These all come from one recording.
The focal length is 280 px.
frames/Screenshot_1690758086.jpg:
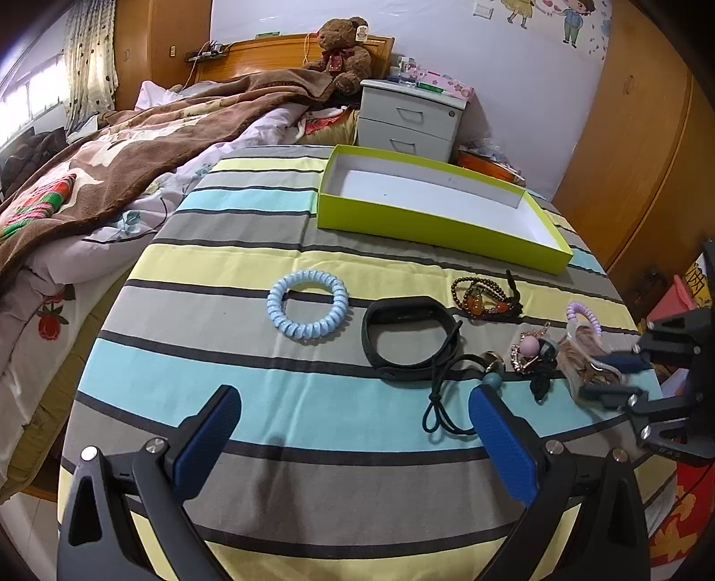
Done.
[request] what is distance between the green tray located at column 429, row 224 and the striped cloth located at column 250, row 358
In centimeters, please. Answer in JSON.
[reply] {"estimate_cm": 17.6}
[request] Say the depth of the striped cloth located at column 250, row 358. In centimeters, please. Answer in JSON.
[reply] {"estimate_cm": 15.4}
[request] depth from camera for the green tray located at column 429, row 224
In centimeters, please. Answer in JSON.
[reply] {"estimate_cm": 22.2}
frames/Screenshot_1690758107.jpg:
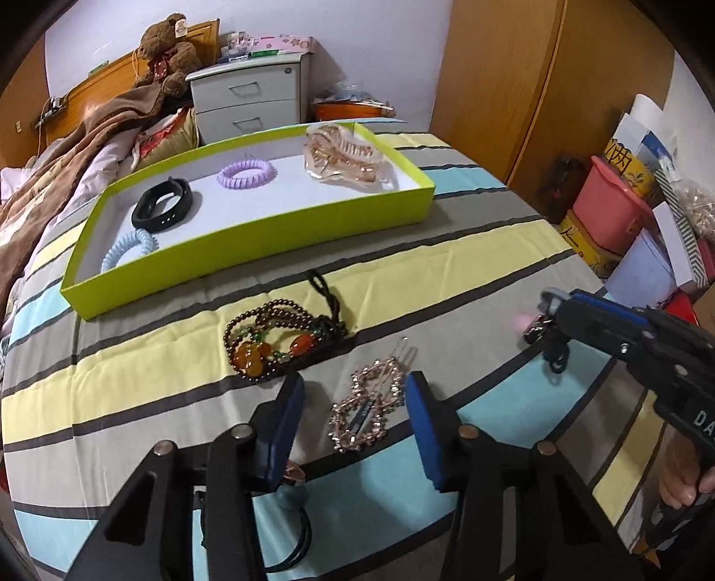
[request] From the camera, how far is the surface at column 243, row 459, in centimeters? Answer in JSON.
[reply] {"estimate_cm": 6.8}
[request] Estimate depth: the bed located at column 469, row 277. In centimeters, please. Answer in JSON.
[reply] {"estimate_cm": 17.4}
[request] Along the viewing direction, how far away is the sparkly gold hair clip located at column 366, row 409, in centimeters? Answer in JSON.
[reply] {"estimate_cm": 12.2}
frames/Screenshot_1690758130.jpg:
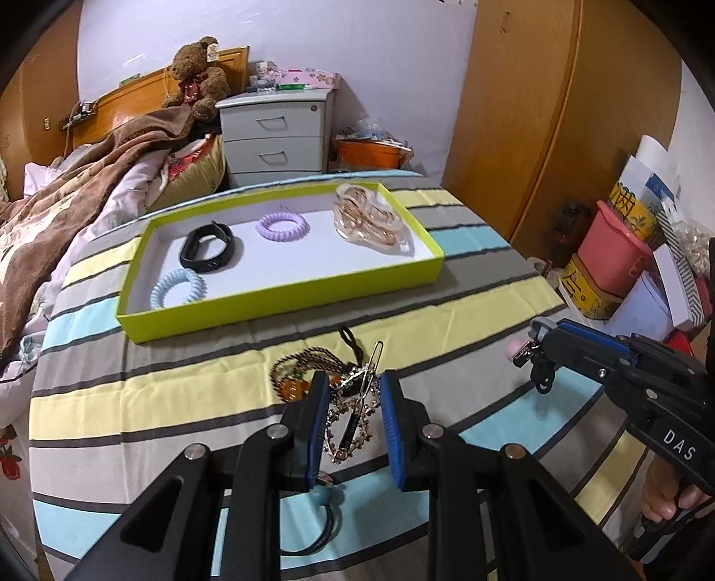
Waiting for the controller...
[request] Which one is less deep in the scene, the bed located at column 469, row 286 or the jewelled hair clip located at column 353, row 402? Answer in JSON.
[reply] {"estimate": "jewelled hair clip"}
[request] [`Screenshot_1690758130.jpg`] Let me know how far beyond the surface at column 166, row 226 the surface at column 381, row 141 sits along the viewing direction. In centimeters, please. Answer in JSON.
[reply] {"estimate_cm": 87.9}
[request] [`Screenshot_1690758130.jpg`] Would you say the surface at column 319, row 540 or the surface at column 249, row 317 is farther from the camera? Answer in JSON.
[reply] {"estimate": "surface at column 249, row 317"}
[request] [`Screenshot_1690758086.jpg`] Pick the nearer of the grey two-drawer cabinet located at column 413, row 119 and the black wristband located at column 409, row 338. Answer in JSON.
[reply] {"estimate": "black wristband"}
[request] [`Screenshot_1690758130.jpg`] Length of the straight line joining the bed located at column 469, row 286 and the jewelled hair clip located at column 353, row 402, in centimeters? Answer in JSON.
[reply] {"estimate_cm": 18.4}
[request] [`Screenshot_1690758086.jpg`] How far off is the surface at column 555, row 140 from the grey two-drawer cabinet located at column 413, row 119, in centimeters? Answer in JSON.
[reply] {"estimate_cm": 84.4}
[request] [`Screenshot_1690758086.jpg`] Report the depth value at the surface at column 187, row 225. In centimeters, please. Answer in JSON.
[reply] {"estimate_cm": 22.4}
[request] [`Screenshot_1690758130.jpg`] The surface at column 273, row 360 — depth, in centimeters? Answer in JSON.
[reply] {"estimate_cm": 18.4}
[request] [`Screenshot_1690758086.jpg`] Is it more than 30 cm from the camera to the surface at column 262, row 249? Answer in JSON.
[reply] {"estimate": false}
